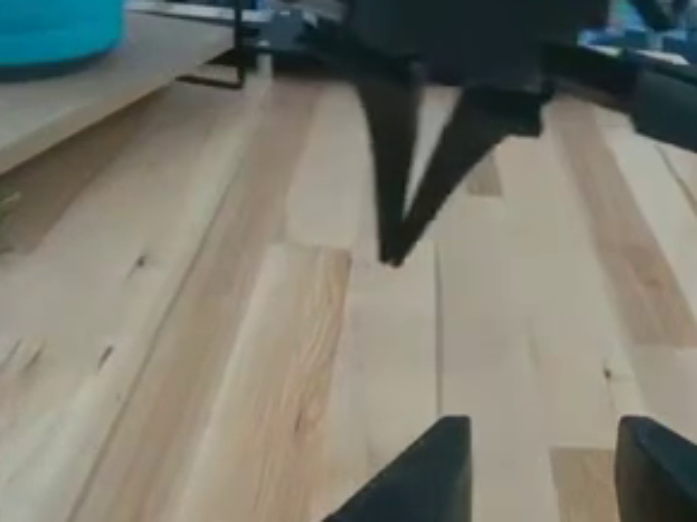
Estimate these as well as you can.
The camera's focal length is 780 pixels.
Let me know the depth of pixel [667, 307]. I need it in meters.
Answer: 0.381 meters.
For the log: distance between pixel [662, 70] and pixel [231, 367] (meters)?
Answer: 0.206 meters.
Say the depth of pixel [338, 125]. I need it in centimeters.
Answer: 58.0 centimeters.
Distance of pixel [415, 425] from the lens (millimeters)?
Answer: 305 millimeters.
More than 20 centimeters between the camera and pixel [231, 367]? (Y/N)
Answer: Y.
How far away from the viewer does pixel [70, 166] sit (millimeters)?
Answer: 502 millimeters.
